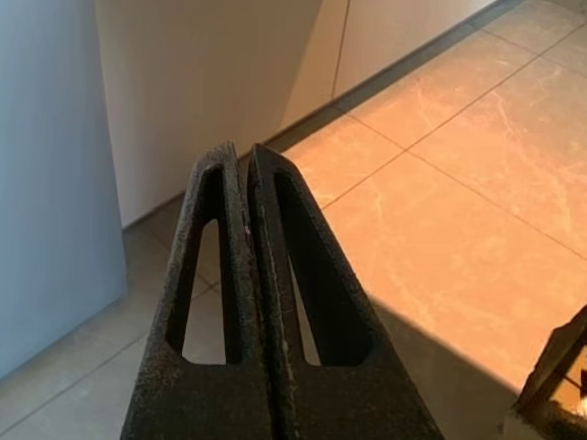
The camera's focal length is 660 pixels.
Checking: how far is the spot at pixel 402,135 from my camera right now, in millimeters? Return JSON.
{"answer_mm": 1582}
Checking: how far is the spot at pixel 38,399 from my camera right now, in millimeters? Return JSON.
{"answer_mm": 1055}
Checking: how far is the spot at pixel 69,428 from my camera right now, in millimeters? Return JSON.
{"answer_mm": 1035}
Checking: how far is the spot at pixel 396,52 from my camera right now, in millimeters? Return JSON.
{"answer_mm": 1594}
